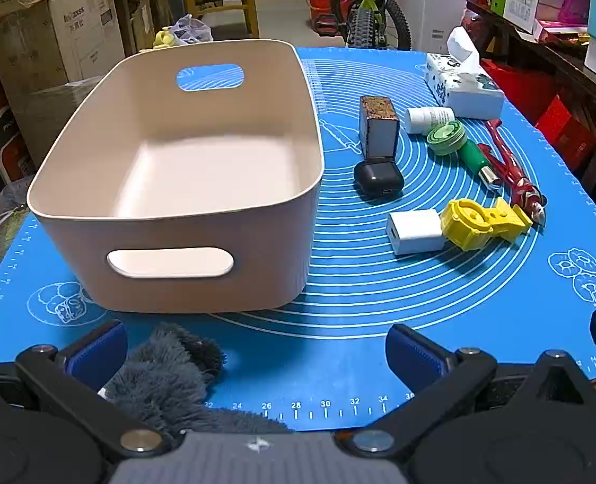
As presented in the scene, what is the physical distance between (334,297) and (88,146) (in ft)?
0.844

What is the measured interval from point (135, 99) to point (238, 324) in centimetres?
30.1

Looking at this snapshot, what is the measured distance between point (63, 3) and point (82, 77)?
0.231 metres

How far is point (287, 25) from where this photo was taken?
2.302 m

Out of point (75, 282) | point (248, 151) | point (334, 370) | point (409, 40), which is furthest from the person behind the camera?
point (409, 40)

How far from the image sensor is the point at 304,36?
212.3 cm

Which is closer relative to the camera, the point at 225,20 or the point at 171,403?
the point at 171,403

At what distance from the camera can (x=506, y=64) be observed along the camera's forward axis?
1.200m

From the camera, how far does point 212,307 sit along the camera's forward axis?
281 millimetres

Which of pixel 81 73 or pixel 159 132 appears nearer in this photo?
pixel 159 132

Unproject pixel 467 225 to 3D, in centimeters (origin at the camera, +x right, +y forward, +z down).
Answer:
(14.3, 31.2, -1.3)

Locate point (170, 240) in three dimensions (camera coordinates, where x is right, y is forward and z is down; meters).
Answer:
(-0.072, 0.215, -0.001)

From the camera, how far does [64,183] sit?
0.272 metres

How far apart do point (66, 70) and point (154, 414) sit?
984 millimetres

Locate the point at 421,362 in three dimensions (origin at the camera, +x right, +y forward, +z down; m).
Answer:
(0.039, 0.115, 0.037)

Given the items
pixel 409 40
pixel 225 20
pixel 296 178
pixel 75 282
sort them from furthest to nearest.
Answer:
1. pixel 225 20
2. pixel 409 40
3. pixel 296 178
4. pixel 75 282

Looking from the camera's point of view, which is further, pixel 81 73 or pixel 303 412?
pixel 81 73

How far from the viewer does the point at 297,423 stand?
0.789ft

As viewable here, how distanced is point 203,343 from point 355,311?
119 millimetres

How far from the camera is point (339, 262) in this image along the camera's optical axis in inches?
13.30

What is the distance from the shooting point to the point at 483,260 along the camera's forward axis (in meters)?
0.339

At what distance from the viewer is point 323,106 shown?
1.756ft

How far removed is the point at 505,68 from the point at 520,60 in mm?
103
